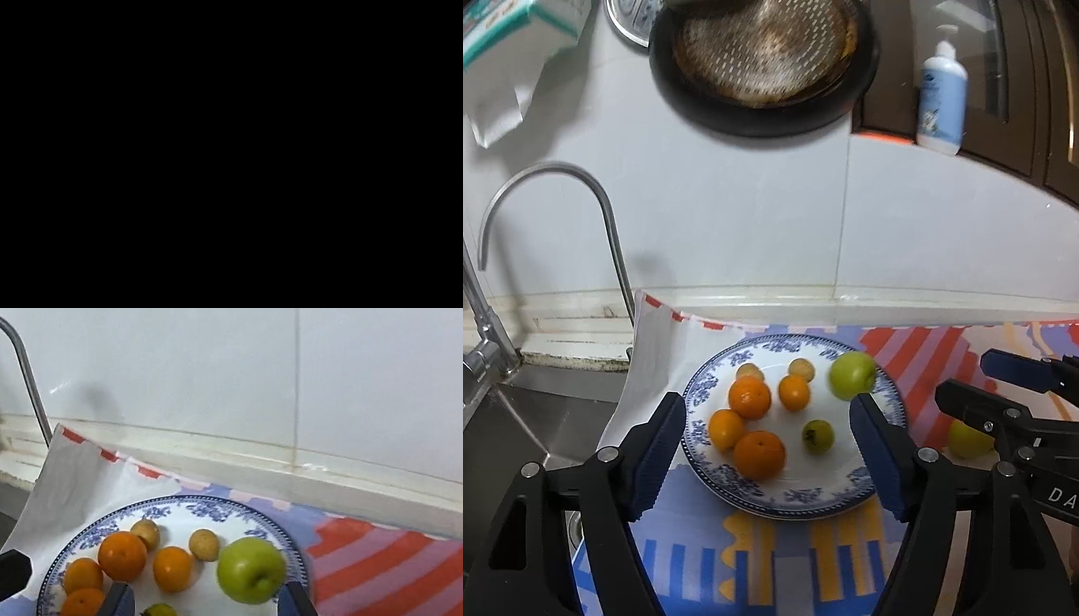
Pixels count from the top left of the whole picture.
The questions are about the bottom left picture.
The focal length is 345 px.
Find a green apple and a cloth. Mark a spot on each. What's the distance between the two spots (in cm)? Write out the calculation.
Green apple: at (250, 571), depth ≈ 23.1 cm
Cloth: at (425, 615), depth ≈ 21.9 cm
Offset across the image ≈ 14.8 cm
Depth offset = 23.1 - 21.9 = 1.2 cm
Straight-line distance = sqrt(offset across the image^2 + depth offset^2) = sqrt(14.8^2 + 1.2^2) = 14.8 cm
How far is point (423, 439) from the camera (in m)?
0.245
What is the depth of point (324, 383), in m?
0.261
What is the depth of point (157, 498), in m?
0.352
